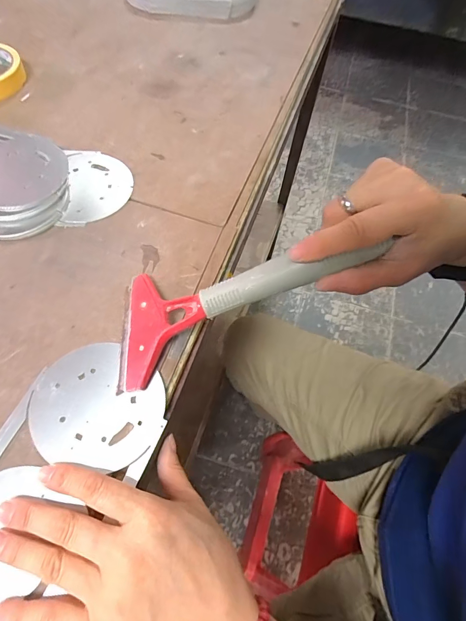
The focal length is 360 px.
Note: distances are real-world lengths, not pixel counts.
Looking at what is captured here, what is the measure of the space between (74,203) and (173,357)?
192 mm

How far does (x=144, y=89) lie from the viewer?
44.6cm

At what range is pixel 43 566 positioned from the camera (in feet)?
0.655

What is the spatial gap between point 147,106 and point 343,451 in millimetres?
489

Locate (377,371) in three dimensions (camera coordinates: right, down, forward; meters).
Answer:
(0.193, 0.082, 0.505)

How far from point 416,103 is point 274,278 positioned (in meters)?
1.790

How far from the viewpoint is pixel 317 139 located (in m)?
1.541

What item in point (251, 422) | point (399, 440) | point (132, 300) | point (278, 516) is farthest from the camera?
point (251, 422)

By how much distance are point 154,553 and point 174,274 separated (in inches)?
8.16

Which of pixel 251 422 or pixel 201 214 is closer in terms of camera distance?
pixel 201 214

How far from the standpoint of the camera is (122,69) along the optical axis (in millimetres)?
466

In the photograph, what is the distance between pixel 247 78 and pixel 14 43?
328 mm

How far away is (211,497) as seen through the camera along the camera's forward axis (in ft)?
3.030

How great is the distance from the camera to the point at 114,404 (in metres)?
0.262

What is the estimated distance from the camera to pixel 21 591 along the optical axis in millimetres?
205

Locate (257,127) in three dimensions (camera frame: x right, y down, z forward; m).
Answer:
(0.027, -0.215, 0.427)

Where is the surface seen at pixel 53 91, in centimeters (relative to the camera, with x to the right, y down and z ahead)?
(-22.2, -27.0, 43.2)

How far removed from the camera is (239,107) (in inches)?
17.42

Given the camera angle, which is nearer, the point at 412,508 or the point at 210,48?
the point at 412,508

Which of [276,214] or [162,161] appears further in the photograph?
[276,214]

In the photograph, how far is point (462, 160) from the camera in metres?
1.453

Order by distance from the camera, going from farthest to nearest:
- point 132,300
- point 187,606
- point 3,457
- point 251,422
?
point 251,422, point 132,300, point 3,457, point 187,606

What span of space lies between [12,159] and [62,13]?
33.2cm
